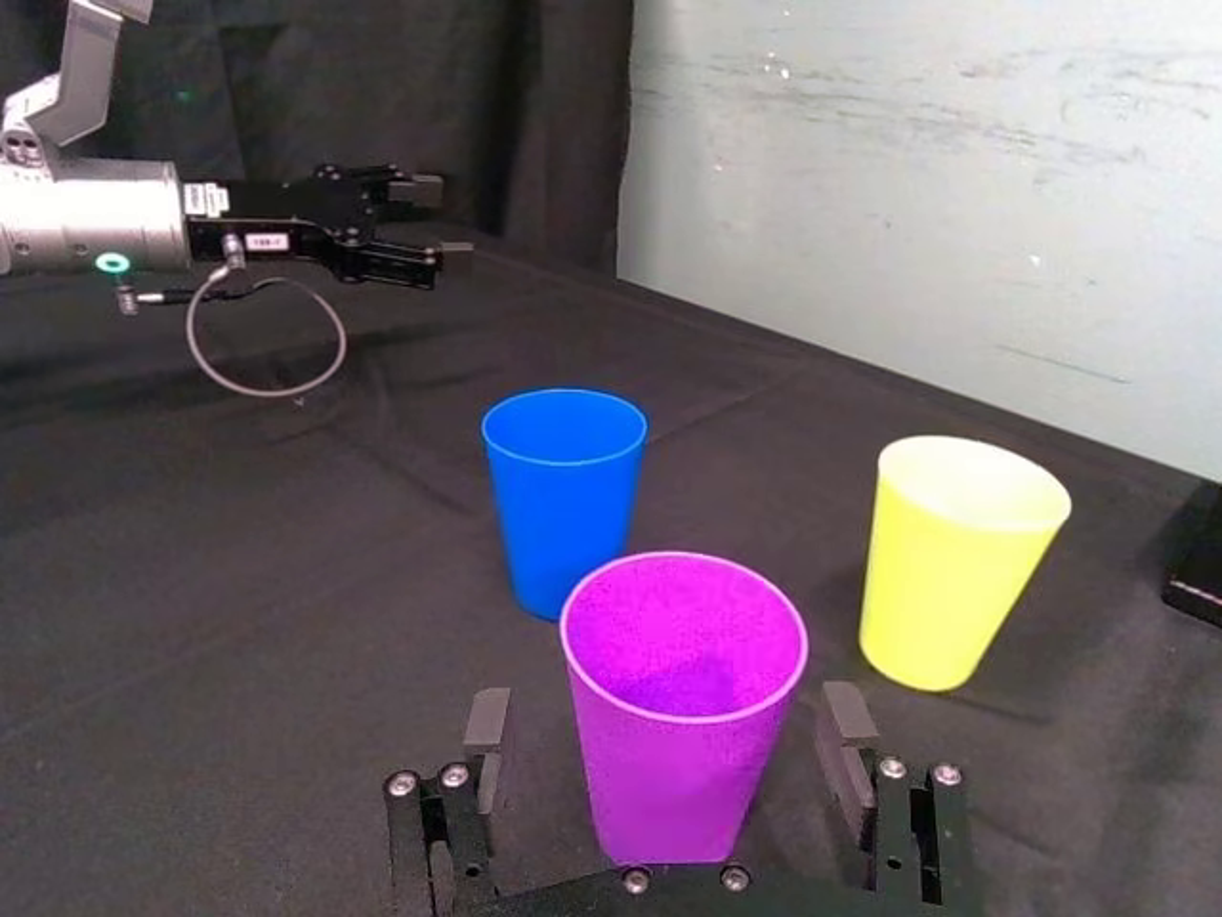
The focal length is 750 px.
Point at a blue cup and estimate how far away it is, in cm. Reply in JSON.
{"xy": [564, 493], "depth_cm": 27.0}
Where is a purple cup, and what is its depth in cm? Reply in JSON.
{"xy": [682, 698], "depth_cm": 24.6}
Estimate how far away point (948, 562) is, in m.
0.250
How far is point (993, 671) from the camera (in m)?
0.298
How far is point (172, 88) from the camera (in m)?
0.739
